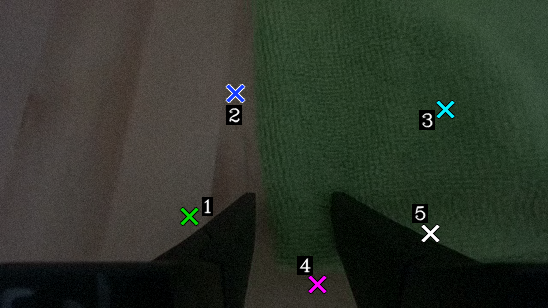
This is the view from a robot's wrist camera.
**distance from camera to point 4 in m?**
0.107 meters

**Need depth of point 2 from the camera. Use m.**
0.123 meters

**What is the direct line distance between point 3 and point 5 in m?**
0.051 meters

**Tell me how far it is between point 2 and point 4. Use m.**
0.086 meters

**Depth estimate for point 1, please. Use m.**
0.114 meters

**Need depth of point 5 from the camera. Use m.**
0.107 meters

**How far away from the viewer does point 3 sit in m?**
0.113 meters

